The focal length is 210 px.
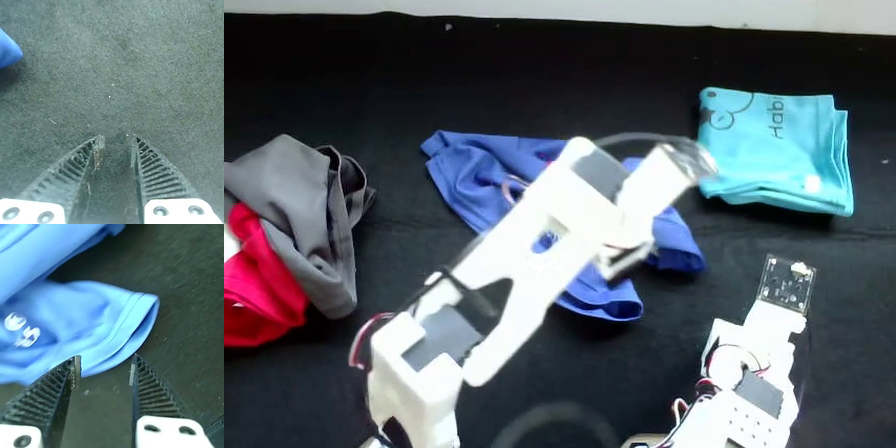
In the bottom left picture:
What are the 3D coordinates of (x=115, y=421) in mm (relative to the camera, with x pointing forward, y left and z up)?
(225, -3, -91)

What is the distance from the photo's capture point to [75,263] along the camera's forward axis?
7.59 inches

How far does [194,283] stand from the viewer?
19.0cm

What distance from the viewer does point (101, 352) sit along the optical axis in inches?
7.63

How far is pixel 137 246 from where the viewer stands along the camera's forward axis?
0.186 metres

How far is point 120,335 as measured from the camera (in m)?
0.191

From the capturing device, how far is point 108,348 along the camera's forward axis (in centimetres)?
19.2

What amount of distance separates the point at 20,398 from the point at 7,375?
13.4 centimetres

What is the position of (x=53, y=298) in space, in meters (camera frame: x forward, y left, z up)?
(0.190, 0.054, 0.034)

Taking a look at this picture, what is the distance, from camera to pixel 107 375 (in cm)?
21.4

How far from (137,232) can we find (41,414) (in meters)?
0.164

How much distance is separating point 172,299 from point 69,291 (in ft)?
0.309

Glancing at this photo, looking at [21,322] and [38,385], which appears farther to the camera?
[21,322]

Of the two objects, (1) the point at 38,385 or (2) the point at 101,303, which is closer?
(1) the point at 38,385

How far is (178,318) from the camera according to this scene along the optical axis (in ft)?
0.647

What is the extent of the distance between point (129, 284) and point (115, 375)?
9.0 cm

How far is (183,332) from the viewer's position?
199mm

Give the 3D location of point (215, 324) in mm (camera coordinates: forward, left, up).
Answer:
(196, -93, 11)

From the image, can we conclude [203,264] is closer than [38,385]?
No

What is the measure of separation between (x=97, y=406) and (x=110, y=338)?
8.0 centimetres

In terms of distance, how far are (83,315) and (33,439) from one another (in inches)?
5.39
